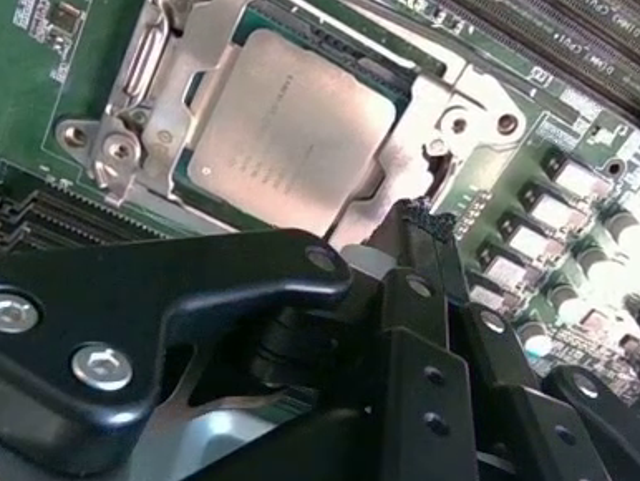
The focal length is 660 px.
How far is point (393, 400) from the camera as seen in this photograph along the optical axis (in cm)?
8.2

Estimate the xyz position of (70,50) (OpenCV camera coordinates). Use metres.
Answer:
(-0.059, -0.045, 0.163)

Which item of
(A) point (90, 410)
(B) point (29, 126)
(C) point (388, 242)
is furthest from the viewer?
(B) point (29, 126)

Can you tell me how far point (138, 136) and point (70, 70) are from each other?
0.073 feet

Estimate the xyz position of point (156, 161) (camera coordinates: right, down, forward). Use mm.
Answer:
(-40, -19, 167)

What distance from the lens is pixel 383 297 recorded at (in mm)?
113

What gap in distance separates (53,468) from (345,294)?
55 mm

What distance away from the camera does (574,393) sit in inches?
4.32

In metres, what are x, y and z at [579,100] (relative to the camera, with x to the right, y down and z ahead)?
(0.065, -0.035, 0.162)

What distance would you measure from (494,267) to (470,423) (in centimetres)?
9.8

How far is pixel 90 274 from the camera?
8.6 centimetres

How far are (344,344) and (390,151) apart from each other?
65 mm

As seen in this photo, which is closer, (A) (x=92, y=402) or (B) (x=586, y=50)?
(A) (x=92, y=402)

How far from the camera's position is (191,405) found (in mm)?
100

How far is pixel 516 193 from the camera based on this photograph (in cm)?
17.4

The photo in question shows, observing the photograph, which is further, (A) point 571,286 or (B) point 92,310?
(A) point 571,286

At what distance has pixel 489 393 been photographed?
0.10 metres

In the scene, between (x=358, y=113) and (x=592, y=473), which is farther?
(x=358, y=113)

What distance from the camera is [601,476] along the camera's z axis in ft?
0.27

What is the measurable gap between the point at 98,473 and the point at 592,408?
3.08 inches

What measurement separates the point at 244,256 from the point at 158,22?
75 millimetres

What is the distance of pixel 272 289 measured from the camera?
0.10 m

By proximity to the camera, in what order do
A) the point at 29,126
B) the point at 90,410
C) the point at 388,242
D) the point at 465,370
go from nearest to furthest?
the point at 90,410 → the point at 465,370 → the point at 388,242 → the point at 29,126
